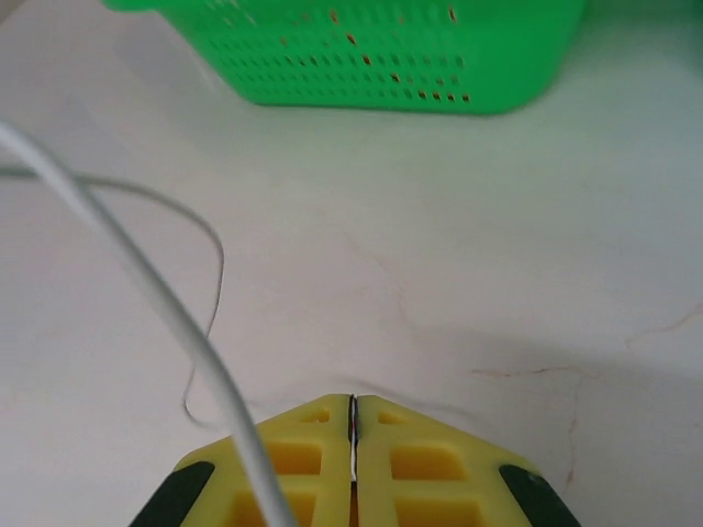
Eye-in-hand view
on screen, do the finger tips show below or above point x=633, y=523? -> Above.
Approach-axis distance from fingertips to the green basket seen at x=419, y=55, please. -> 13.5cm.
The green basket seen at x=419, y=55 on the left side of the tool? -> No.
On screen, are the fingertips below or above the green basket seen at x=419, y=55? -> Below.
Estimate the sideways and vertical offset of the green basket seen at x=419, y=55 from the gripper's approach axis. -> 2.7cm to the right, 6.9cm up.
